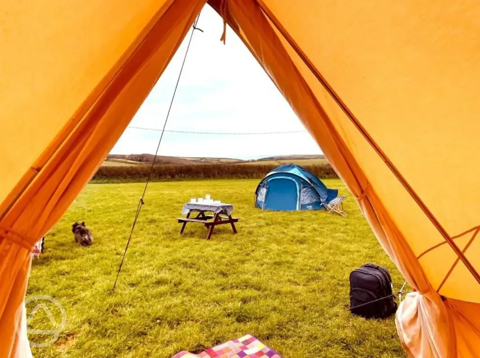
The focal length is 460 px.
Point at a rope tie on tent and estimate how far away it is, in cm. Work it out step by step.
Location: (156, 154)
Edge pixels: (114, 288), (198, 16)
Size in pixels = √((198 − 114)² + (288 − 16)²) = 285 px
True size ≈ 246.7 cm
Distance from the camera = focal length × true size ÷ size in pixels = 460 × 246.7 ÷ 285 = 398.2 cm
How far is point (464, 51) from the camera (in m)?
2.80
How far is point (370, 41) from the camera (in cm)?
286.7
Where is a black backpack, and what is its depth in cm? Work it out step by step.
Location: (371, 292)
Edge pixels: (364, 264), (378, 317)
Size in pixels = √((378 − 364)² + (317 − 264)²) = 55 px
True size ≈ 46.4 cm
Distance from the camera = focal length × true size ÷ size in pixels = 460 × 46.4 ÷ 55 = 388.1 cm
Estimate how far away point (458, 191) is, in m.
3.00
